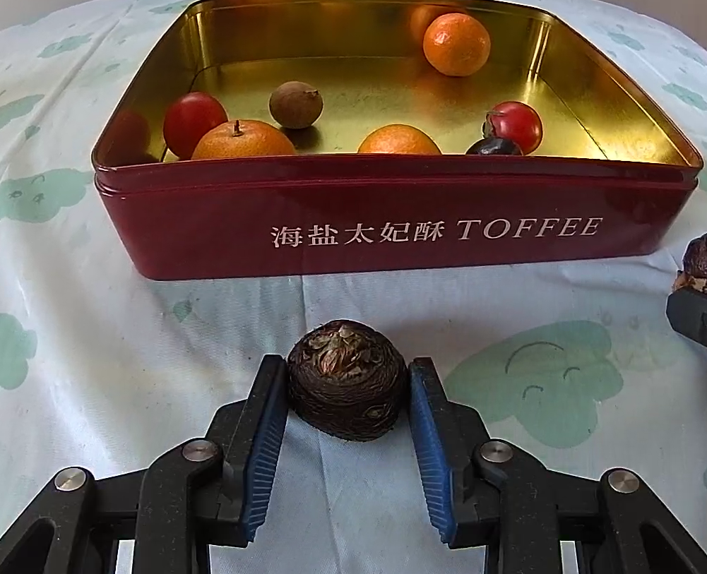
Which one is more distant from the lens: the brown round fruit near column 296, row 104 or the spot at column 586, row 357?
brown round fruit near column 296, row 104
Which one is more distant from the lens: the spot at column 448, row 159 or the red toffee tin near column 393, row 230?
red toffee tin near column 393, row 230
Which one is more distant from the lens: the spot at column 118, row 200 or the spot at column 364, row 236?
spot at column 364, row 236
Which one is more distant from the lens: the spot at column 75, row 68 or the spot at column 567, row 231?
spot at column 75, row 68
